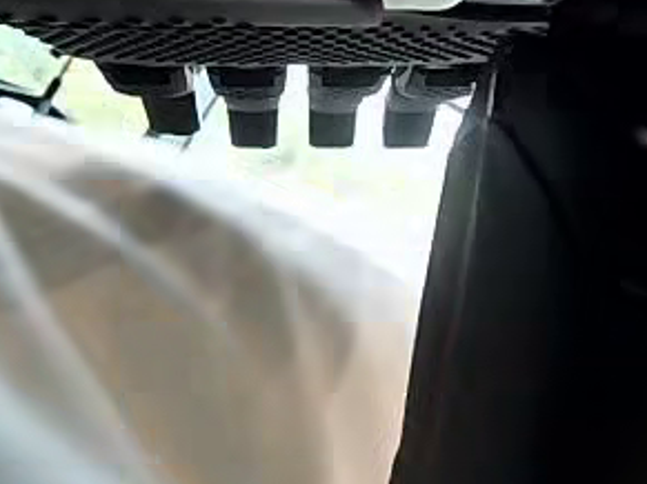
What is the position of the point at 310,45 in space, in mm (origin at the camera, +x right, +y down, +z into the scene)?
(-2, -25, 82)

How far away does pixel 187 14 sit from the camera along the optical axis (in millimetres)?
69

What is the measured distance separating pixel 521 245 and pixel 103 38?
0.057 metres

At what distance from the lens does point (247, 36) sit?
0.252 feet

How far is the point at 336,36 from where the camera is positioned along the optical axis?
0.077 metres

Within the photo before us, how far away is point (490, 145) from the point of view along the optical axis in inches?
2.40

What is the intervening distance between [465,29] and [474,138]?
0.046 feet

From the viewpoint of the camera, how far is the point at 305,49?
3.27 inches

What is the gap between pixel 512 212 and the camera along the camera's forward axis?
0.188ft

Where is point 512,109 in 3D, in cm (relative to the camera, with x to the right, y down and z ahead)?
(1.7, -1.2, 5.9)

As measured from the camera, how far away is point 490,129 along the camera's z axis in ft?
0.203

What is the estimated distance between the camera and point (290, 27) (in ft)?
0.239

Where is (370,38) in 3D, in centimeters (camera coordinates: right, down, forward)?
(0.6, -2.4, 7.8)

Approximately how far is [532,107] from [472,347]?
0.86 inches

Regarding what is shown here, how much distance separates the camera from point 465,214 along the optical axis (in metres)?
0.063
